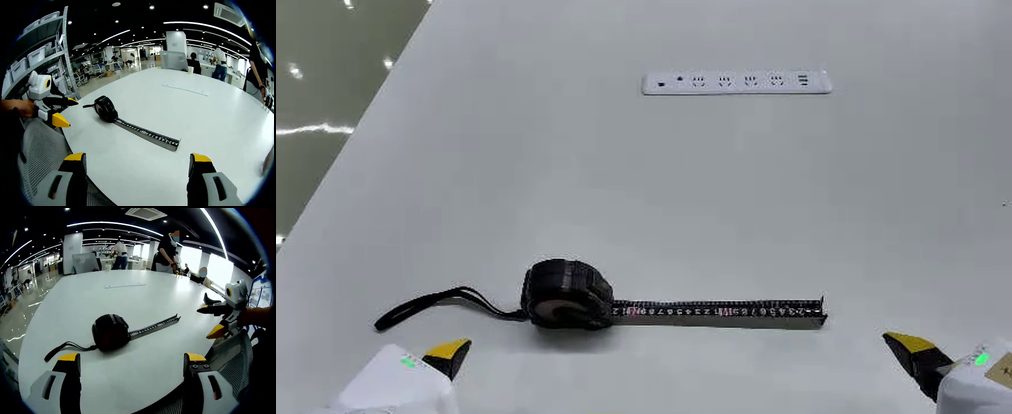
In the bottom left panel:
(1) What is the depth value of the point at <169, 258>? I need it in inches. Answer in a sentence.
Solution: It's about 49.5 inches away.
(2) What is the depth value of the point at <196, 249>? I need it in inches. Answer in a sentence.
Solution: It's about 138.2 inches away.
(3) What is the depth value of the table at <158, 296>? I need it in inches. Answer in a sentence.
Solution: It's about 21.2 inches away.
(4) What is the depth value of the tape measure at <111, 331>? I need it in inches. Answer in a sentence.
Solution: It's about 7.1 inches away.
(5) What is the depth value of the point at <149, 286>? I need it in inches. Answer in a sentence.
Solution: It's about 26.6 inches away.
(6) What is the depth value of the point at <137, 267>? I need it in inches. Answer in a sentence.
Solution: It's about 137.3 inches away.
